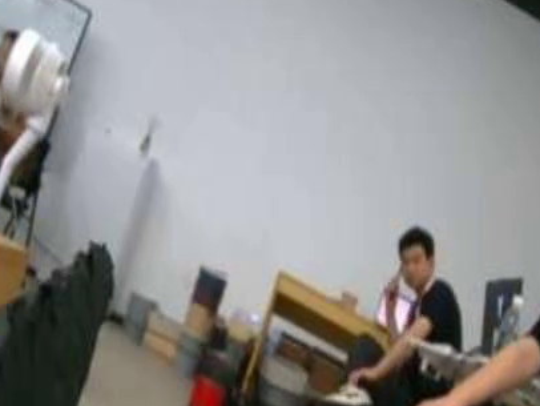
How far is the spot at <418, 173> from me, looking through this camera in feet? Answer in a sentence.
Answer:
The spot at <418, 173> sits about 17.3ft away.
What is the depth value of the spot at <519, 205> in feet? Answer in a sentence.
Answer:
It's roughly 17.2ft from the lens.
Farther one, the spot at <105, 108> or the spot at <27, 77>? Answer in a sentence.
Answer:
The spot at <105, 108> is further.
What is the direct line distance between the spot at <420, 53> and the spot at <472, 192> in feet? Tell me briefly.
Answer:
roughly 3.2ft
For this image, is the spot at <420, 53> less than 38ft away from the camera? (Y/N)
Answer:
Y
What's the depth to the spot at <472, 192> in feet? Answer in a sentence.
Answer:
I'd say 17.3ft.
